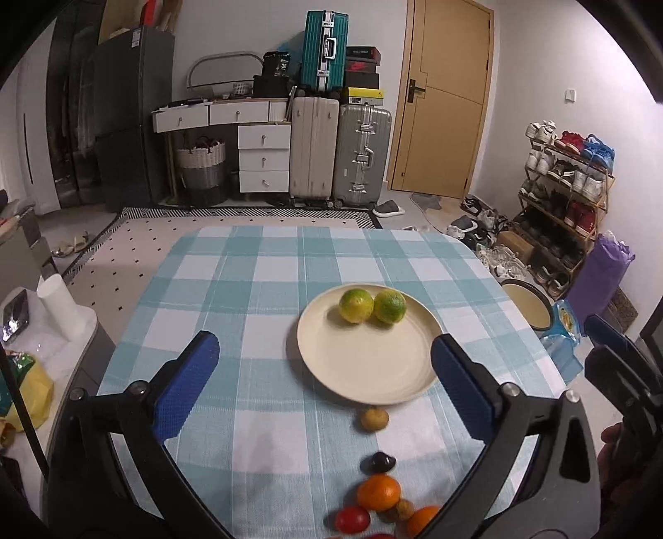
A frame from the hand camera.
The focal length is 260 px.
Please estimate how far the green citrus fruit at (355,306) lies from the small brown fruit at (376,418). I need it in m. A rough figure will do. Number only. 0.17
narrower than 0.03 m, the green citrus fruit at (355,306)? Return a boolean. false
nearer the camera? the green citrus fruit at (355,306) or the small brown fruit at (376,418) small brown fruit
